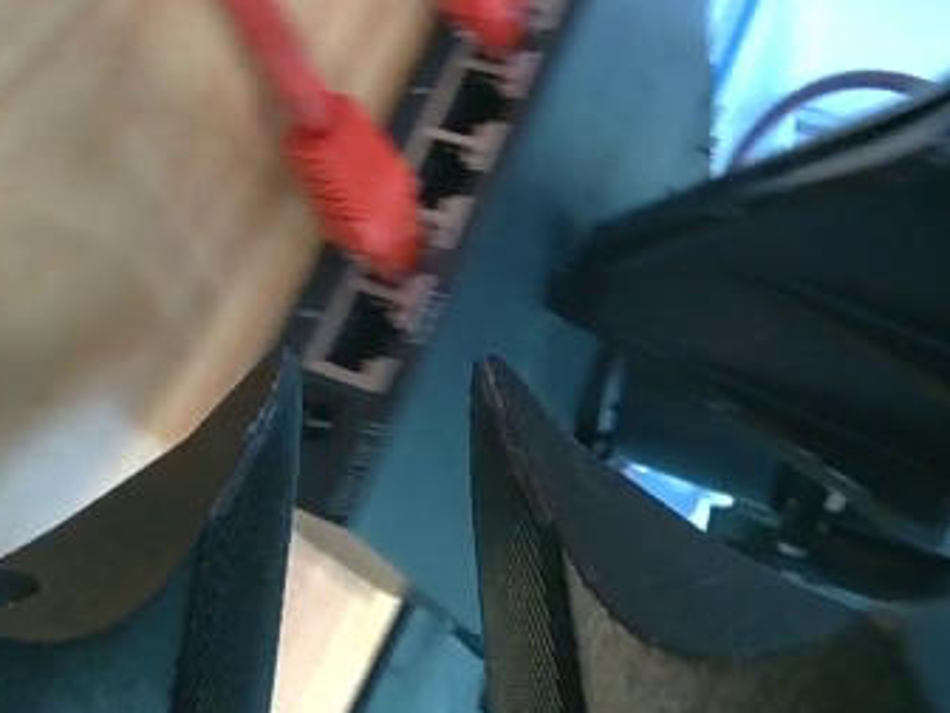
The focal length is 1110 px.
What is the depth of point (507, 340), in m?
0.20
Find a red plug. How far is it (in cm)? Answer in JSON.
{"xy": [360, 185], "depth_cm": 15.3}
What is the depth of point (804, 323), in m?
0.18
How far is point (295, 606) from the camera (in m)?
0.21
